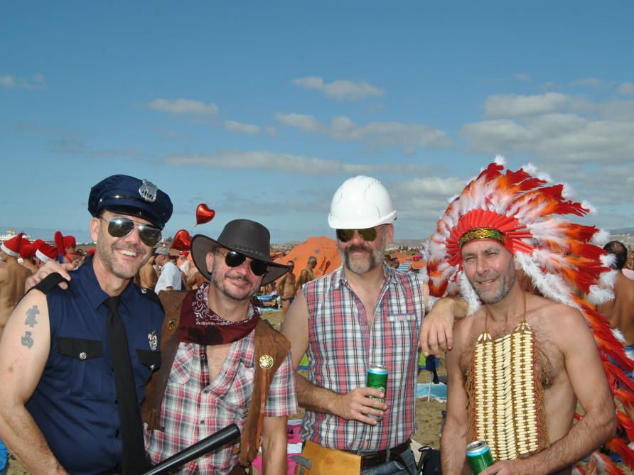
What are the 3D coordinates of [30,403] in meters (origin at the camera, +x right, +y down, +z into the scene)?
(-1.32, 0.76, 2.47)

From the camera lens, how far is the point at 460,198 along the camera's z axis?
3427 millimetres

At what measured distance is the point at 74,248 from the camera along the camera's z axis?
13322mm

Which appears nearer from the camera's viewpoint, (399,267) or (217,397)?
(217,397)

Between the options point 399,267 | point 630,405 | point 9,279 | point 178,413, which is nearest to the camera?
point 178,413

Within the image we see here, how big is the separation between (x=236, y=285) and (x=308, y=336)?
663 millimetres

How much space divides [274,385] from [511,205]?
5.56 feet

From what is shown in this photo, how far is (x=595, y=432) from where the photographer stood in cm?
264

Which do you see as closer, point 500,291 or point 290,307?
point 500,291

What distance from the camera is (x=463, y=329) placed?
3.19m

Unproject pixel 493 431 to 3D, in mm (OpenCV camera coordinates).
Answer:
(930, 1023, 2890)

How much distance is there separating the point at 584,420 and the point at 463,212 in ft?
4.20

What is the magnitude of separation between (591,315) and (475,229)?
2.81 ft

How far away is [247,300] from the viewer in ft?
10.1

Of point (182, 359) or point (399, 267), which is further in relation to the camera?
point (399, 267)

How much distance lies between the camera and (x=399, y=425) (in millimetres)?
3265

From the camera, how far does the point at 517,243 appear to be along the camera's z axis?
3051 millimetres

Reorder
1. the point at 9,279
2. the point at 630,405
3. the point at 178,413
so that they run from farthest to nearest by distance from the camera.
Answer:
the point at 9,279 > the point at 630,405 > the point at 178,413

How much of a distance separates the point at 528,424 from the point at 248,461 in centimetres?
147

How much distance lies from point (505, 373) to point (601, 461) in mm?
1006

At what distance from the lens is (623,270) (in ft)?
31.7

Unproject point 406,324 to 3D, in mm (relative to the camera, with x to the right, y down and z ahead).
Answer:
(548, 534, 3362)

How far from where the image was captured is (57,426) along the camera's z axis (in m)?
2.46
